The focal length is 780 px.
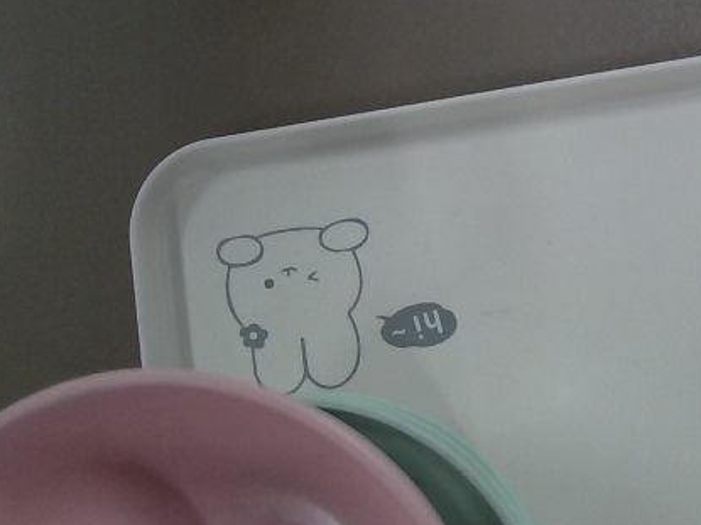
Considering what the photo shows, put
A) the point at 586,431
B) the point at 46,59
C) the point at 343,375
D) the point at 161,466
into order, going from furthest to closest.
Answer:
the point at 46,59 > the point at 343,375 > the point at 586,431 > the point at 161,466

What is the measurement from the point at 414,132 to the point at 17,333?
179mm

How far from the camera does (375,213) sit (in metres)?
0.295

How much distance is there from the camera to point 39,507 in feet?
0.661

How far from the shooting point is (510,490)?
0.273 m

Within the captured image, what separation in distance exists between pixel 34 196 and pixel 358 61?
143 millimetres

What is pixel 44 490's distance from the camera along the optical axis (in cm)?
20.1

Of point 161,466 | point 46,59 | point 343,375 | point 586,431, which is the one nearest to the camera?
point 161,466

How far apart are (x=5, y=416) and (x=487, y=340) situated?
15.9 centimetres

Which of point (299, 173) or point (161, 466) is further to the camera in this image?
point (299, 173)

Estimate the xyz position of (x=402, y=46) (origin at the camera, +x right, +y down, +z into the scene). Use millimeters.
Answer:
(20, -83, 301)

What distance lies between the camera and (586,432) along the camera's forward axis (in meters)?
0.269

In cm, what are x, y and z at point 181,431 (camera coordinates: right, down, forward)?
(-4.1, 4.1, 19.5)

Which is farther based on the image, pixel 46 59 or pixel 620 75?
pixel 46 59

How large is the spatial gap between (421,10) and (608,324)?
0.138 m

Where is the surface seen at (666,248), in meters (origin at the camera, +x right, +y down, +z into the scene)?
(0.112, -0.005, 0.269)

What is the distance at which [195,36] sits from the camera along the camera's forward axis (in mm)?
322

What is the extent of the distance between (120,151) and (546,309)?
18.0cm

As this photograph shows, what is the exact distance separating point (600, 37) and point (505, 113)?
0.045 m

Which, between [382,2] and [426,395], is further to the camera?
[382,2]

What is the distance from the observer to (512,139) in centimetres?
28.5

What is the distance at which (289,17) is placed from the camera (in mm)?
313

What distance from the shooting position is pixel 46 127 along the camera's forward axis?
1.097 ft
